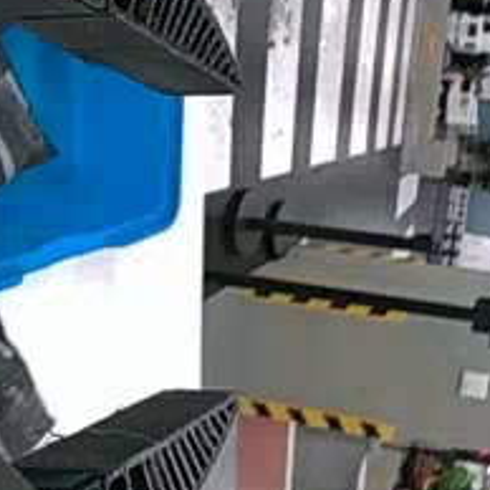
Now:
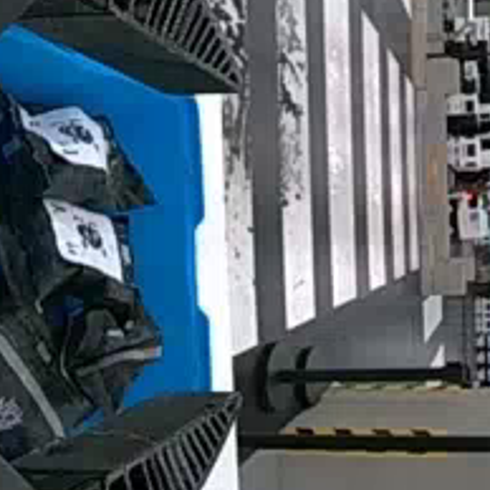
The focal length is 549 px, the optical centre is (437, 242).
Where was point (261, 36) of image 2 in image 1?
out of view
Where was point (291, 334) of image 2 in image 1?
[264, 184]
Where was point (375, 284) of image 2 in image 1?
[354, 151]
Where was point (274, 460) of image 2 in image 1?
[234, 301]
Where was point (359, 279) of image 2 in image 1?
[340, 142]
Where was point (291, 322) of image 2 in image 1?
[266, 171]
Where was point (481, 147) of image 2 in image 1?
[483, 29]
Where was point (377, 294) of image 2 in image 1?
[355, 162]
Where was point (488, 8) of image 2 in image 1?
out of view
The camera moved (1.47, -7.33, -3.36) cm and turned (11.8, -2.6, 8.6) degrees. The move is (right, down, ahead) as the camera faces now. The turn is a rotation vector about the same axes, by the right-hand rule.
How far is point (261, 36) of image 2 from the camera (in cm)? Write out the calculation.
In image 1: out of view, so can't triangulate
Depth ≈ 250.4 cm
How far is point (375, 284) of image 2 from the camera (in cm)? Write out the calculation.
In image 1: (354, 151)
Lens distortion: small
With the camera's turn undone = (354, 151) rotated by (-11.8, 2.6, -8.6) degrees = (376, 276)
Disparity in y = 276 - 284 = -8 px, too small to triangulate
Depth ≈ 450.3 cm
